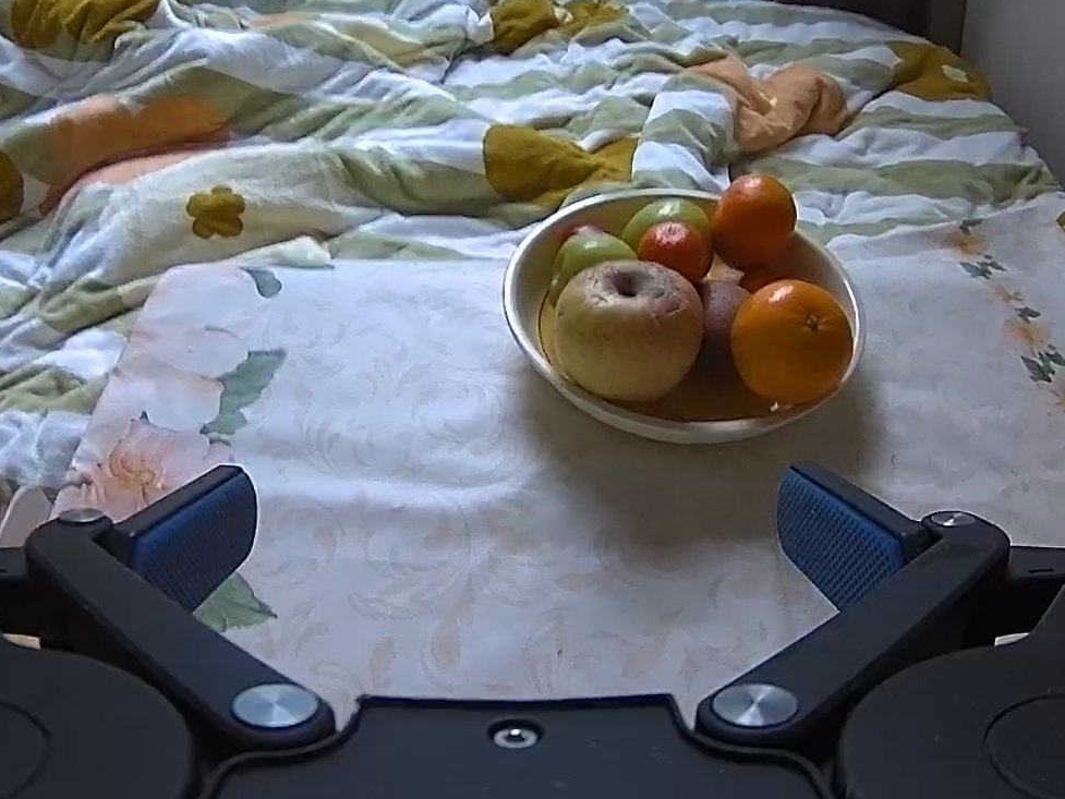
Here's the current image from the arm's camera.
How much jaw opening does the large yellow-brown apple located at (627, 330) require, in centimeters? 6.7cm.
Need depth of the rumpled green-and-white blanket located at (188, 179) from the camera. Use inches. 32.9in.
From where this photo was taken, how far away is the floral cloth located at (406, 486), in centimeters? 37.3cm.
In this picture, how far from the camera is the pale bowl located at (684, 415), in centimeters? 39.3cm.
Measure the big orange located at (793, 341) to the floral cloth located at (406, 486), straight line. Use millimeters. 190mm.
